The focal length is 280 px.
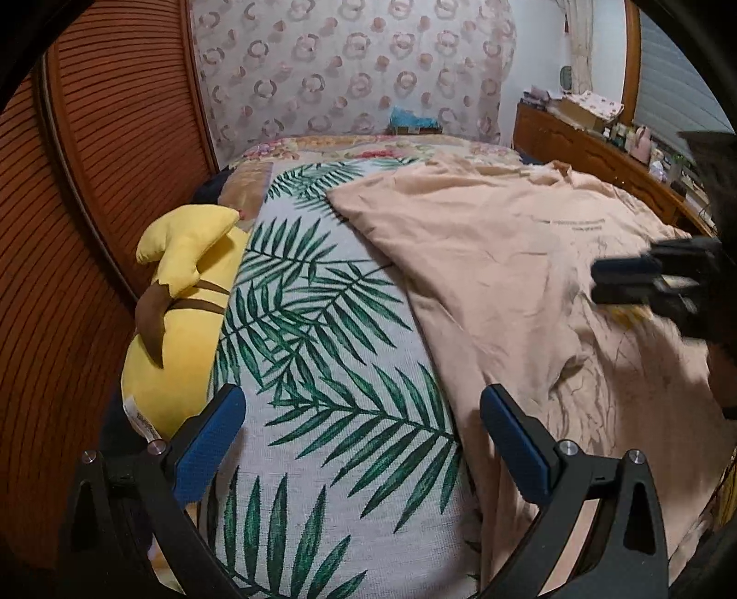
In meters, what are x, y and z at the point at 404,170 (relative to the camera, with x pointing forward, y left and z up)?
(0.262, -0.044, 0.143)

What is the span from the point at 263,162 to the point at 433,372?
3.496 feet

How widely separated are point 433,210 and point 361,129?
1.891m

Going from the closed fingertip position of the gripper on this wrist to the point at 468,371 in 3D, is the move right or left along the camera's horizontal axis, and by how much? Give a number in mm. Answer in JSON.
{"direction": "right", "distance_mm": 52}

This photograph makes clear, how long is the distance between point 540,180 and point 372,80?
1.779 m

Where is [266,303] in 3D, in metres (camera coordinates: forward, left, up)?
(0.168, 0.057, 0.005)

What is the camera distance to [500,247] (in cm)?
19.2

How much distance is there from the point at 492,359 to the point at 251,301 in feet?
0.466

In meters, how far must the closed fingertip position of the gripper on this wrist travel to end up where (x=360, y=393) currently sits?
0.003

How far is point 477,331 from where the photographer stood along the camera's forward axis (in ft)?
0.475

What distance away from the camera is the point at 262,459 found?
0.108m

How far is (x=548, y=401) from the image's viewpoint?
11.3cm

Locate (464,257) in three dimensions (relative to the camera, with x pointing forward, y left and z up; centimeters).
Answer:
(18.4, -7.0, 3.7)

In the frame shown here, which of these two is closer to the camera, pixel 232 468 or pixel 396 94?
pixel 232 468

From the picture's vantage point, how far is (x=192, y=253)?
1.008ft

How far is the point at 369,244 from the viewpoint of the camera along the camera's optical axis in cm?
20.4

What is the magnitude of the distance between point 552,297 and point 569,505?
0.148m

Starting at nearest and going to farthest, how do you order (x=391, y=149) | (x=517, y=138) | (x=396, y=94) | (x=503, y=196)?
(x=503, y=196), (x=391, y=149), (x=396, y=94), (x=517, y=138)

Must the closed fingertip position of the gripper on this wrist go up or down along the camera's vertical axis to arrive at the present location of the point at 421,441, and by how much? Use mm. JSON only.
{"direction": "down", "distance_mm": 21}

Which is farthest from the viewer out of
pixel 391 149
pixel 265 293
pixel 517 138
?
pixel 517 138

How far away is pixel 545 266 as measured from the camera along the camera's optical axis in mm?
178

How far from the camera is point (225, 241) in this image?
0.400 metres

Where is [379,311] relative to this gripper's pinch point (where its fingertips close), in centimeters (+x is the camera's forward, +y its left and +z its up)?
(3.3, -1.1, 3.6)

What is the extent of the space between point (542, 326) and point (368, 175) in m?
0.234

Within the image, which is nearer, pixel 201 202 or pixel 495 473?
pixel 495 473

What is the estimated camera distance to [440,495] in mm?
97

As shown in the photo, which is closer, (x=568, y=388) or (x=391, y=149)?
(x=568, y=388)
